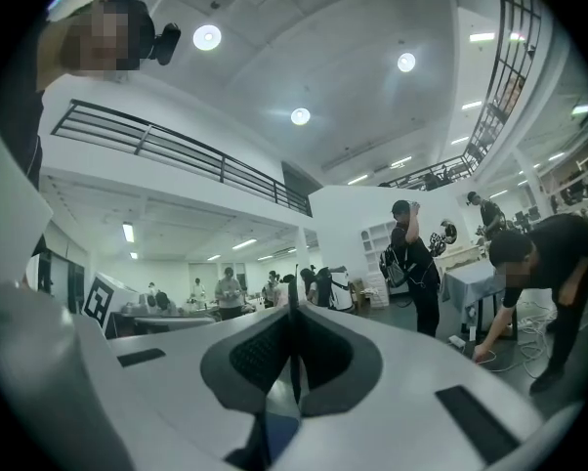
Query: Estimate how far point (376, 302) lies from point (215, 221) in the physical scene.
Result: 456cm
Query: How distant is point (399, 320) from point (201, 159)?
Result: 497cm
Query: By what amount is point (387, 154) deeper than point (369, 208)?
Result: 291cm
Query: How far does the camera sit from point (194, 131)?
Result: 264cm
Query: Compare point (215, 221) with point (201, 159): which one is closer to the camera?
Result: Point (201, 159)
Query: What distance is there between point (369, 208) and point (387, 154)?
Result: 568cm
